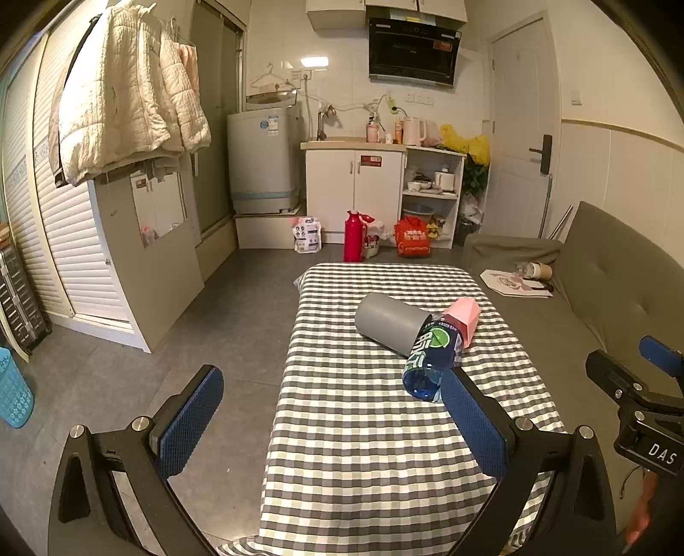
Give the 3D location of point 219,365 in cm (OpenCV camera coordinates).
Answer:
(-47.1, 30.3, 99.7)

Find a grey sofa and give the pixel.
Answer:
(599, 308)

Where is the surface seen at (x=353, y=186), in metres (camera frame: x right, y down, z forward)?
(0.157, -0.778, 1.818)

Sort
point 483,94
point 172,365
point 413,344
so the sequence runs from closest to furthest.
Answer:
point 413,344 < point 172,365 < point 483,94

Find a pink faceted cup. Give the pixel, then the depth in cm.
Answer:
[466,319], 35.6 cm

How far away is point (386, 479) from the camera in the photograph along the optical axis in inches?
8.70

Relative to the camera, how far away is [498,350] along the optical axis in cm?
37.2

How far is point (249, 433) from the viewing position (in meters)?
0.75

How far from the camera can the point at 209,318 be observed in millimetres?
1257

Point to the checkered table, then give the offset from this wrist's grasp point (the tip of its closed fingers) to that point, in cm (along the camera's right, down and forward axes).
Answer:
(364, 449), offset (3.6, 14.1, 12.4)

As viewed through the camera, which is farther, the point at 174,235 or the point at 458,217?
the point at 458,217

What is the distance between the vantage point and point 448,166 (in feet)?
6.07

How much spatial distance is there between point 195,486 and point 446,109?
282.0 cm

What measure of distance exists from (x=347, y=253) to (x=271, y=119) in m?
1.09

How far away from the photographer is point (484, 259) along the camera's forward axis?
103.8 centimetres

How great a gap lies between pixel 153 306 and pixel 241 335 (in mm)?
464

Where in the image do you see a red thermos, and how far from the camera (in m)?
(354, 236), 1.652 m

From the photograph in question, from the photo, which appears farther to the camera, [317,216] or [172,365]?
[317,216]

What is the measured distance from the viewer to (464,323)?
1.138 ft

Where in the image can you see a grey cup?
(391,322)

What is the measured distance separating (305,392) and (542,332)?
0.85 metres

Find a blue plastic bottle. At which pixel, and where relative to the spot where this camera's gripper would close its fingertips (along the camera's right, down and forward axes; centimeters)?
(432, 362), offset (11.7, 4.6, 15.3)

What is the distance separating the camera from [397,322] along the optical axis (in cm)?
35.6
